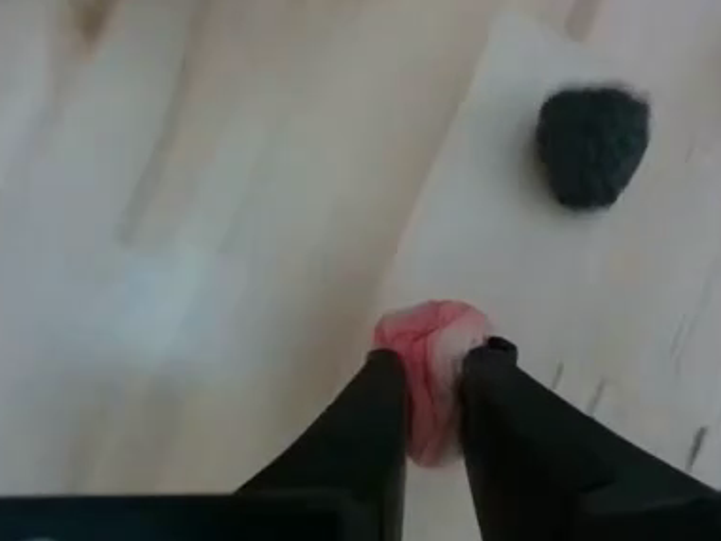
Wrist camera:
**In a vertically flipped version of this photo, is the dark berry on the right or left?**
right

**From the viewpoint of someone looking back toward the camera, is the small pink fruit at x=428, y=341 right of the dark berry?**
yes

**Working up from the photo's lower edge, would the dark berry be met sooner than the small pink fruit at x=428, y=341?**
no

